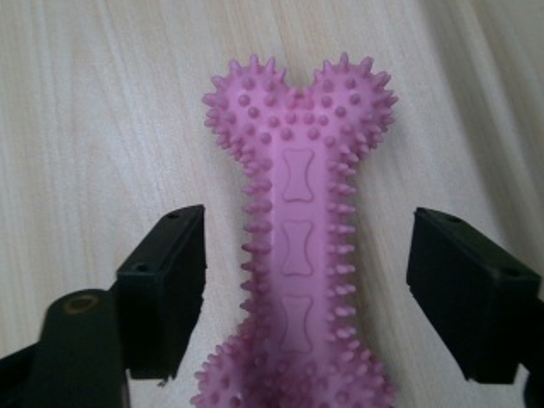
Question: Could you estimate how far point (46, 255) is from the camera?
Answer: approximately 13.9 cm

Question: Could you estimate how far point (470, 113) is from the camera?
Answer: approximately 13.2 cm

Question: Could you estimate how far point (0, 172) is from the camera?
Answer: approximately 14.3 cm

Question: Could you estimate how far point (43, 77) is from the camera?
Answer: approximately 14.6 cm

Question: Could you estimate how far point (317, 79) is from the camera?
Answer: approximately 11.4 cm

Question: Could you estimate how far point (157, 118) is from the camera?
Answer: approximately 14.1 cm

